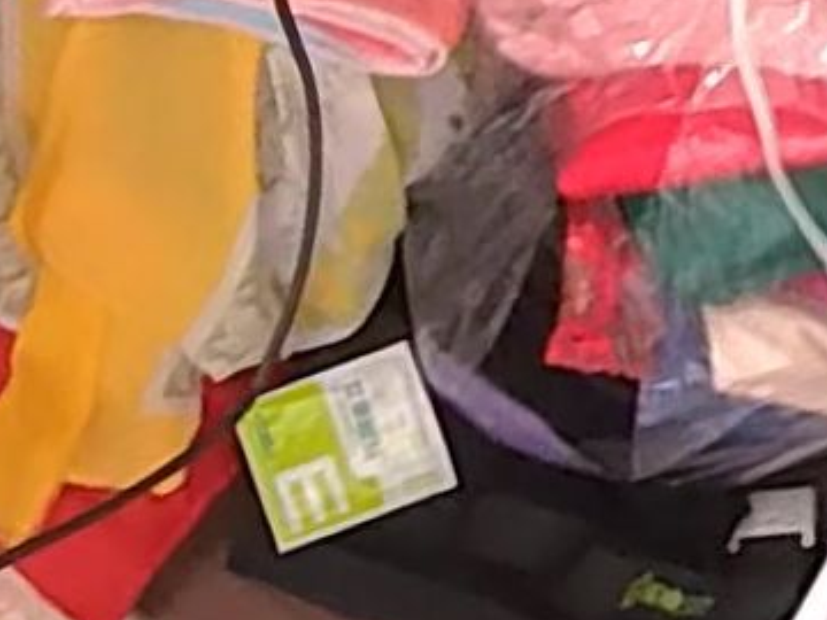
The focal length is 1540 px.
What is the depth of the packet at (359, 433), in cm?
88.5
